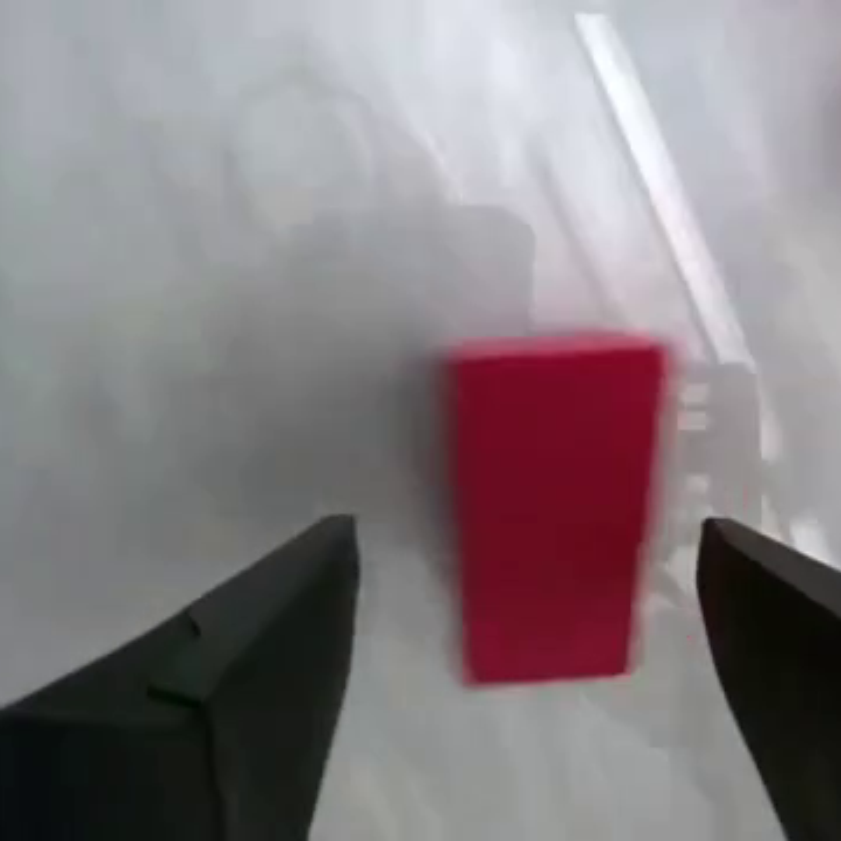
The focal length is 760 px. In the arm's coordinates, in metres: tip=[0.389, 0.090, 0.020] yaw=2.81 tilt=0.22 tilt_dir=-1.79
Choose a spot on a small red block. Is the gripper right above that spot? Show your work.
Small red block: at (550, 505)
Spot straight below the gripper: (530, 537)
Error right in the picture ≈ 0.003 m
Error up in the picture ≈ 0.005 m
Picture right, in the arm's axes = (cos(yaw), sin(yaw)) = (cos(2.81), sin(2.81)) = (-0.946, 0.326)
Picture up, in the arm's axes = (-sin(yaw), cos(yaw)) = (-0.326, -0.946)
Move = error right × picture right + error up × picture up = 0.003 × (-0.946, 0.326) + 0.005 × (-0.326, -0.946) = (-0.004, -0.004) m
New position = tip + move = (0.389, 0.090) + (-0.004, -0.004) = (0.385, 0.086) m
Distance to move = √((-0.004)² + (-0.004)²) = 0.006 m
Lined up (within 0.02 m)? 0.006 < 0.02, so yes
